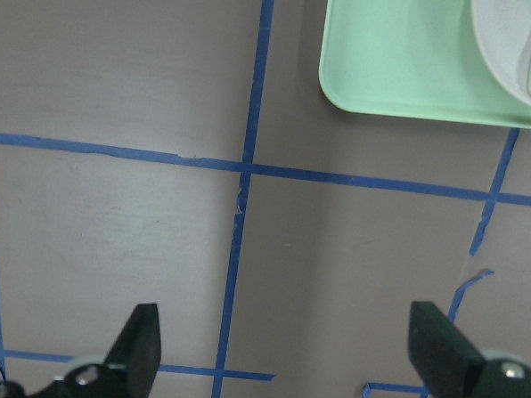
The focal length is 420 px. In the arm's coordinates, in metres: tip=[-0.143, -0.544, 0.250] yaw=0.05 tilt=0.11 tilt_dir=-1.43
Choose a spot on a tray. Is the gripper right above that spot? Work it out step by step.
Tray: pixel (403, 58)
Spot straight below the gripper: (267, 172)
Offset right in the picture ≈ 0.117 m
Offset up in the picture ≈ 0.097 m
Picture right, in the arm's axes = (cos(yaw), sin(yaw)) = (cos(0.05), sin(0.05)) = (0.999, 0.050)
Picture up, in the arm's axes = (-sin(yaw), cos(yaw)) = (-0.050, 0.999)
Move = offset right × picture right + offset up × picture up = 0.117 × (0.999, 0.050) + 0.097 × (-0.050, 0.999) = (0.112, 0.103) m
Target = tip + move = (-0.143, -0.544) + (0.112, 0.103) = (-0.031, -0.441) m
Distance to move = √(0.112² + 0.103²) = 0.152 m
Lined up (within 0.02 m)? 0.152 ≥ 0.02, so no
